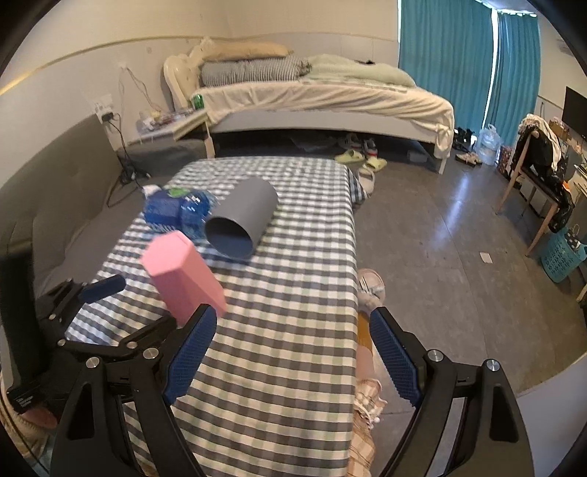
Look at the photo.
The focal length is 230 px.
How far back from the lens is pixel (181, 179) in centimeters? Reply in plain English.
Along the camera's viewing axis, pixel (181, 179) is 45.8 cm out.

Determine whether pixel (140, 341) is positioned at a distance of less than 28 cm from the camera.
Yes

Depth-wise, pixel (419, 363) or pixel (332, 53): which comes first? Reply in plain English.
Of pixel (419, 363) and pixel (332, 53), nearest the camera position is pixel (419, 363).

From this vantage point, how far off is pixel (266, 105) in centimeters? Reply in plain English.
Relative to the camera, pixel (266, 105) sits at a depth of 139.9 cm.

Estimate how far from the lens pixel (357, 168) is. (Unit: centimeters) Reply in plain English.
Judging by eye, pixel (357, 168) is 147.8 cm from the camera.

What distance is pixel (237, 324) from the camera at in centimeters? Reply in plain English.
Relative to the camera, pixel (237, 324) sits at a depth of 22.2 cm.

